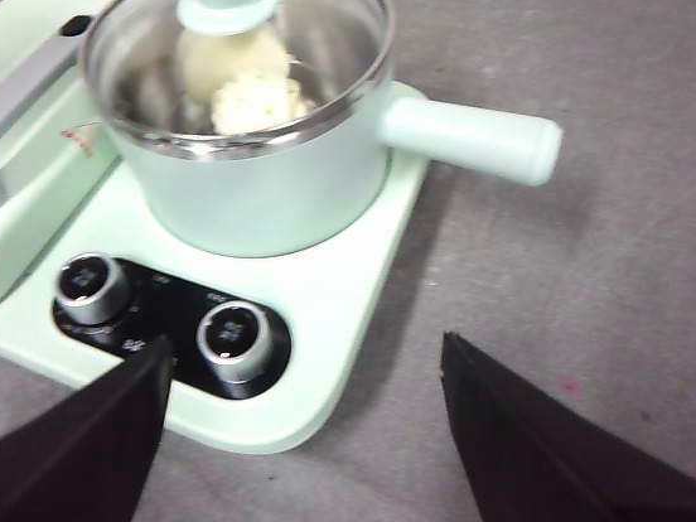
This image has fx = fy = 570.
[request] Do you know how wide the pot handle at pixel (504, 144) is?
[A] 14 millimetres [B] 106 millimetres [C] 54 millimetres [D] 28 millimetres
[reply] D
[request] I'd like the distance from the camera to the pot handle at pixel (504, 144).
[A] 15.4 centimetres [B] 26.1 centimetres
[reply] B
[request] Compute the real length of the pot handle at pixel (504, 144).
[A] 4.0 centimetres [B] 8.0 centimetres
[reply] B
